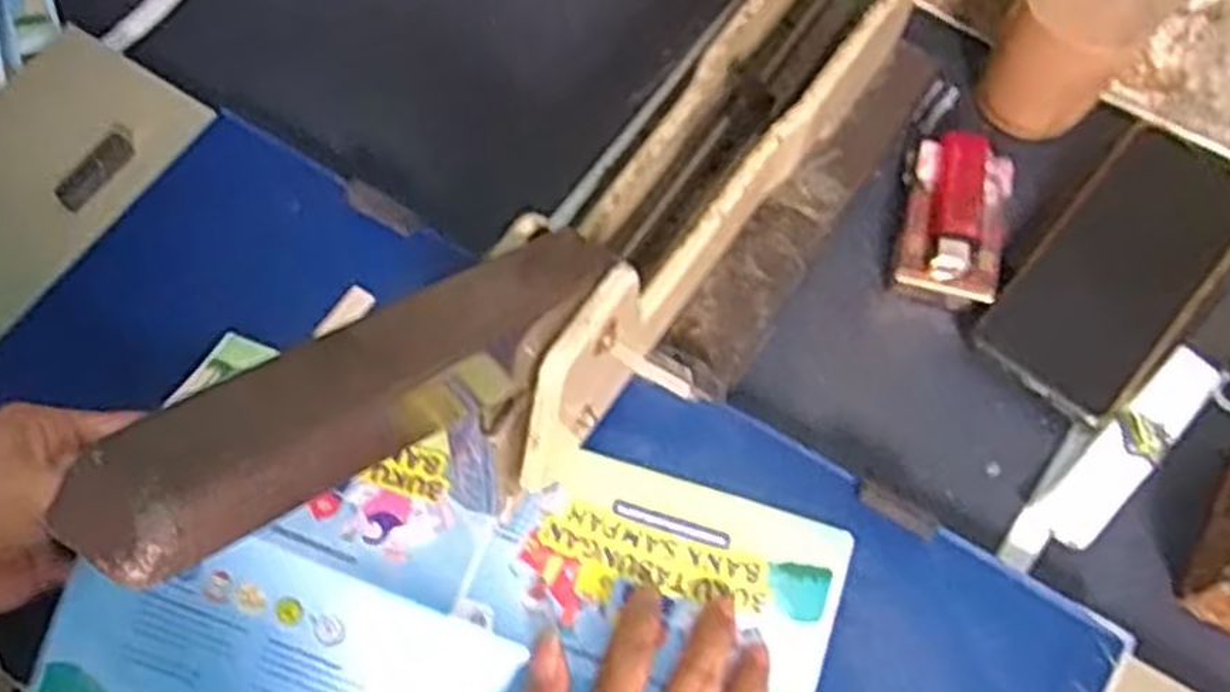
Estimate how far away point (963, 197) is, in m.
0.519
